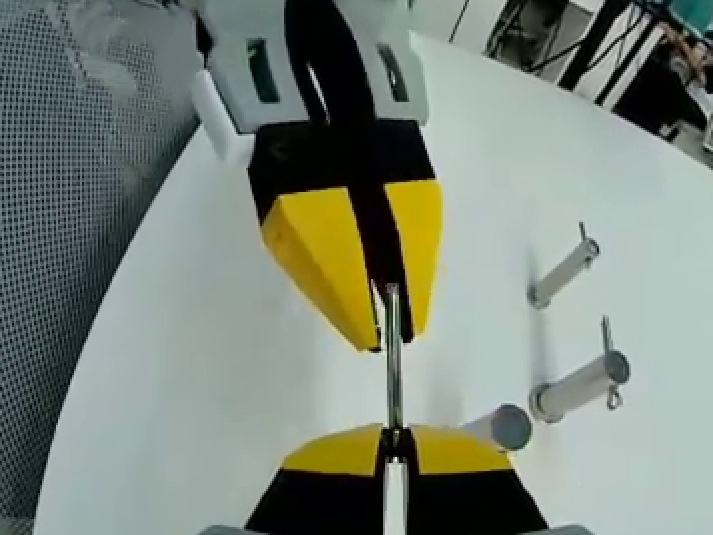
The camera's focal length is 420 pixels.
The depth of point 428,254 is 12.5 centimeters.
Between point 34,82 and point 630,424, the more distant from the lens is point 630,424.
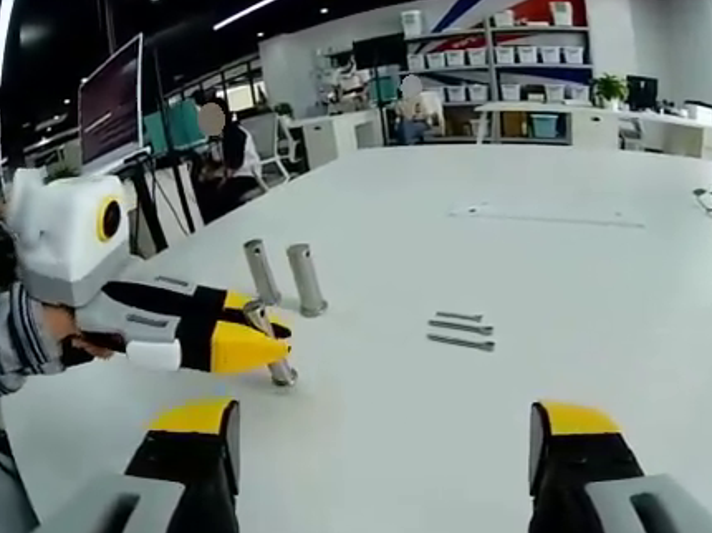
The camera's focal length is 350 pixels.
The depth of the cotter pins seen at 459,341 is 25.4 centimeters.
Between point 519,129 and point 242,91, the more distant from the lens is point 242,91.
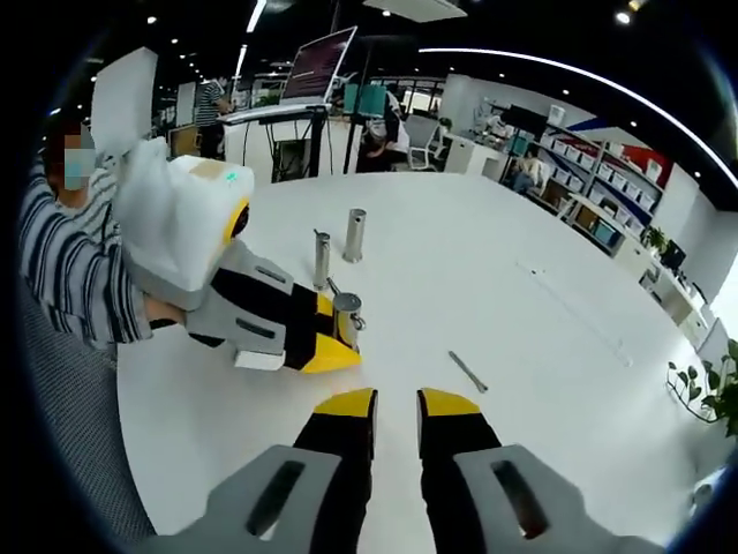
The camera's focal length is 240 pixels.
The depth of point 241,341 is 11.8 centimeters.
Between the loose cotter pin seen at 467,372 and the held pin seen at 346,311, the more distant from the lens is the loose cotter pin.
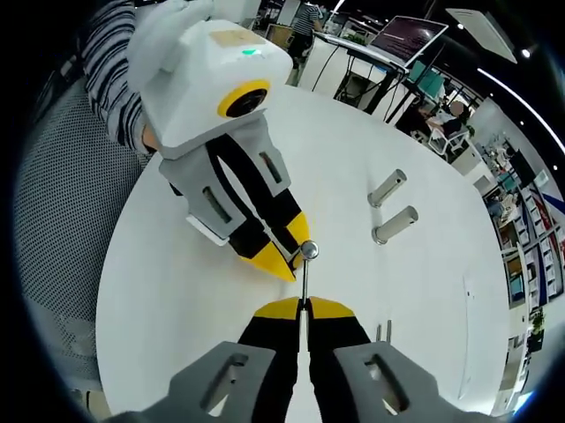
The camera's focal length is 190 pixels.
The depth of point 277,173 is 13.8 centimeters.
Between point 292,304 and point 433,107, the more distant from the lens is point 433,107.
